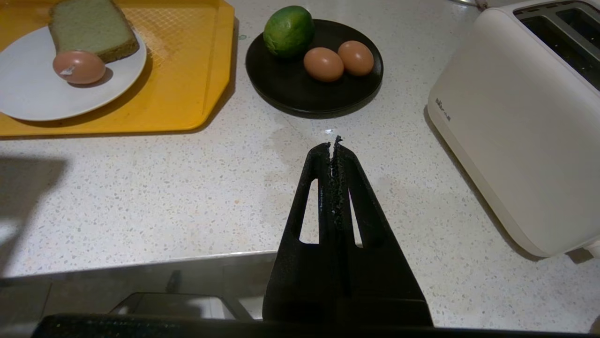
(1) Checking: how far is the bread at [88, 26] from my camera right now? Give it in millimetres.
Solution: about 436 millimetres
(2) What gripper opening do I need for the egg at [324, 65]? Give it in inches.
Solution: about 2.2 inches
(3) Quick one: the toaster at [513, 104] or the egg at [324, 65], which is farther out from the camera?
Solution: the egg
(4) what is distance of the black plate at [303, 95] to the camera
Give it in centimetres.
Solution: about 42.5 centimetres
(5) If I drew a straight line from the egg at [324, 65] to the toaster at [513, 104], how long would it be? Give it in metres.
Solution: about 0.229 metres
